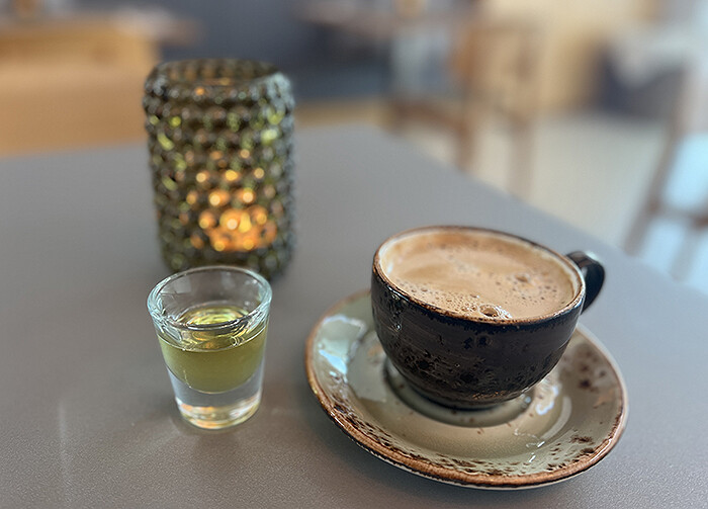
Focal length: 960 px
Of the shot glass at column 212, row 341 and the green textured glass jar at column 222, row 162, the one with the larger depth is the green textured glass jar.
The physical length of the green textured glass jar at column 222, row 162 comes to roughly 109 mm.
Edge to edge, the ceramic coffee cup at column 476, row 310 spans 93 mm.
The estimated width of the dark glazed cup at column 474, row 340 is 82 mm.
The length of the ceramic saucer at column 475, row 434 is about 140 mm.
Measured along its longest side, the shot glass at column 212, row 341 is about 73 mm.
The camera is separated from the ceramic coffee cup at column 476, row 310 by 423 mm.
